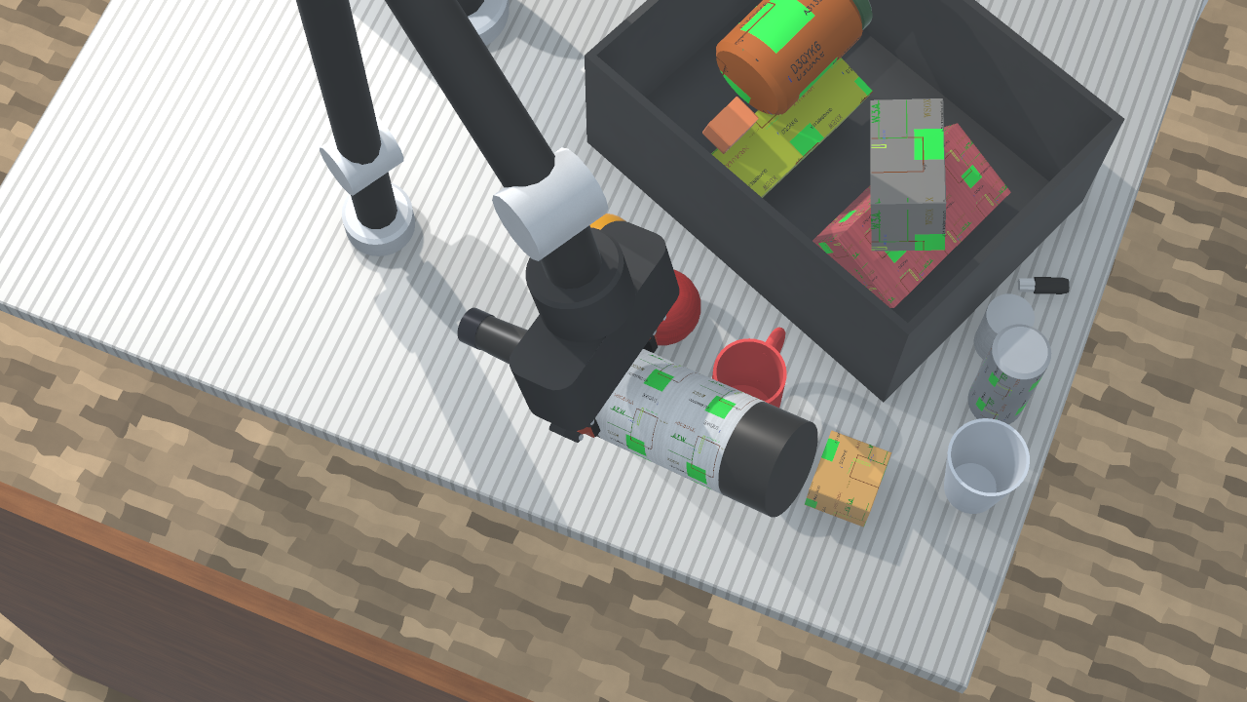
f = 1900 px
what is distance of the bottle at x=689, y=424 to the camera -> 1.40 metres.
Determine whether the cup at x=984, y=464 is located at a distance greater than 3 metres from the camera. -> No.
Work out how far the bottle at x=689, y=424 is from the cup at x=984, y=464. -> 0.49 metres.
